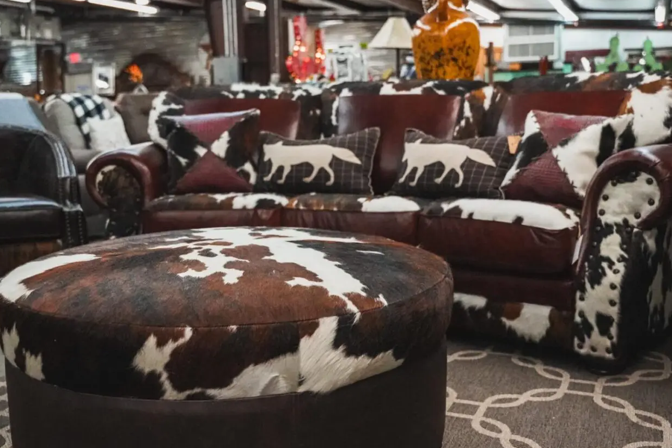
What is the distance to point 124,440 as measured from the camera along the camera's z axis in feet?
4.14

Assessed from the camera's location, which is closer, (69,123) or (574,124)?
(574,124)

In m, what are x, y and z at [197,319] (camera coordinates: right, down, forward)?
(-0.24, 0.16, 1.25)

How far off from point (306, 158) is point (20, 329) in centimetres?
181

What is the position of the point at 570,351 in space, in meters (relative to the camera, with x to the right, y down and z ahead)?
(0.76, 0.41, 2.39)

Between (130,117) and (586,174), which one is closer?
(586,174)

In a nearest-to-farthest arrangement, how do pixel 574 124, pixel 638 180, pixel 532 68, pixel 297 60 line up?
1. pixel 638 180
2. pixel 574 124
3. pixel 297 60
4. pixel 532 68

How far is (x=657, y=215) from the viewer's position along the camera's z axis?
2.10m

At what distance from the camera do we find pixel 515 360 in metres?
2.40

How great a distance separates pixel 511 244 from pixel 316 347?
123 cm

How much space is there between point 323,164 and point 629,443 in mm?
1634

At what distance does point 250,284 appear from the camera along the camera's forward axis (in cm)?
138

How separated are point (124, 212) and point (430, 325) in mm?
2007

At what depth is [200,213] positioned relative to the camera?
2936 millimetres

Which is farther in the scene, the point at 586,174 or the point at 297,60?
the point at 297,60

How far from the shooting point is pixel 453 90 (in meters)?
3.18

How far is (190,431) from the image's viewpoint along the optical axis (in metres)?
1.25

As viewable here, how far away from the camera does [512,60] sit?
14.0 metres

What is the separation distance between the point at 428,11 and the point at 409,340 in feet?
7.86

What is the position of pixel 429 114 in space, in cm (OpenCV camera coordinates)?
(40, -47, 314)

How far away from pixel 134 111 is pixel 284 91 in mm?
1926

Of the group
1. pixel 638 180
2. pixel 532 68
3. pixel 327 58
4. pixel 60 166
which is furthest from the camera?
pixel 532 68

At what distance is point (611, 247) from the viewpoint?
85.6 inches
